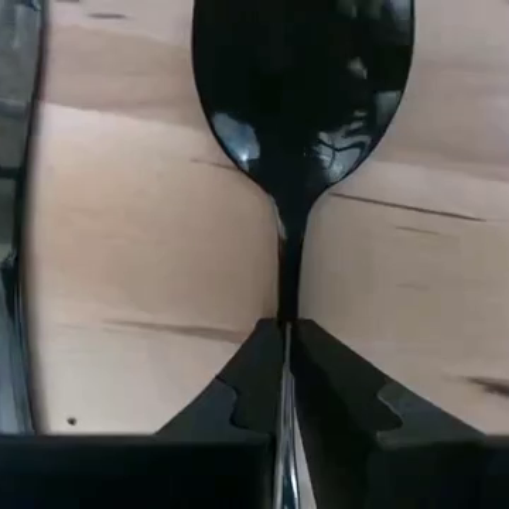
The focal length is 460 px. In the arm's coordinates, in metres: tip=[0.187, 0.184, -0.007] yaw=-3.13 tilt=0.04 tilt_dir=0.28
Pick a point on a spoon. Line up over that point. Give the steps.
Spoon: at (301, 61)
Where the gripper would land: (284, 334)
Error right in the picture ≈ 0.001 m
Error up in the picture ≈ 0.060 m
Picture right, in the arm's axes = (cos(yaw), sin(yaw)) = (cos(-3.13), sin(-3.13)) = (-1.000, -0.012)
Picture up, in the arm's axes = (-sin(yaw), cos(yaw)) = (0.012, -1.000)
Move = error right · picture right + error up · picture up = 0.001 · (-1.000, -0.012) + 0.060 · (0.012, -1.000) = (0.000, -0.060) m
Goal = tip + move = (0.187, 0.184) + (0.000, -0.060) = (0.187, 0.124) m
Distance to move = √(0.000² + (-0.060)²) = 0.060 m
Lined up to begin with (within 0.02 m)? 0.060 ≥ 0.02, so no
